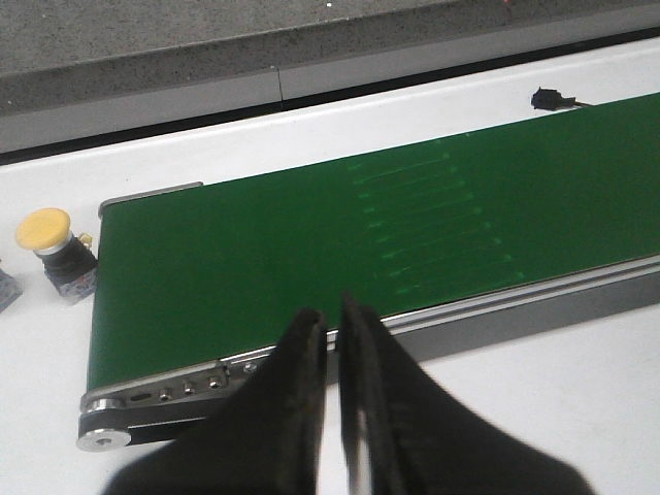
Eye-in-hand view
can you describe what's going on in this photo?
a long dark green panel with metal edging lies across a white surface. there's a small dark piece with a yellow round top to its left and a small black object behind it near the right. a blurry dark gripper pokes in from the bottom, and a grey speckled strip runs along the back.
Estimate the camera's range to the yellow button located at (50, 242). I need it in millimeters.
362 mm
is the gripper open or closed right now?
it looks nearly closed, with just a narrow gap between the two dark fingers.
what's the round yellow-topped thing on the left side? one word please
button
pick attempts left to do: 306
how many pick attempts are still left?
there are 306 pick attempts left.
